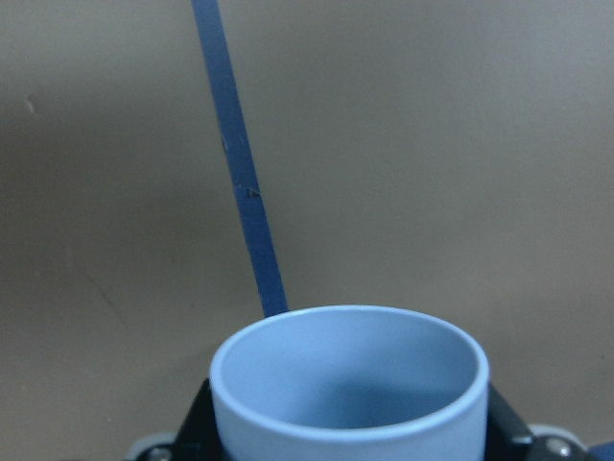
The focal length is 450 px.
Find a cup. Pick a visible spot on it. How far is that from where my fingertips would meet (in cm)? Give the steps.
Where the fingertips would meet: pixel (342, 392), depth: about 16.0 cm
Cup: pixel (331, 383), depth: about 16.3 cm
Ahead = object depth - fingertip depth = 16.3 - 16.0 = 0.3 cm
Right of the fingertips: about -0.4 cm
Down from the fingertips: about -0.2 cm
Total distance = sqrt(ahead^2 + right^2 + down^2) = sqrt(0.3^2 + (-0.4)^2 + (-0.2)^2) = 0.5 cm
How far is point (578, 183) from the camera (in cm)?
18.9
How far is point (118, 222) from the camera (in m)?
0.173
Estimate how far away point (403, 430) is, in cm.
11.2
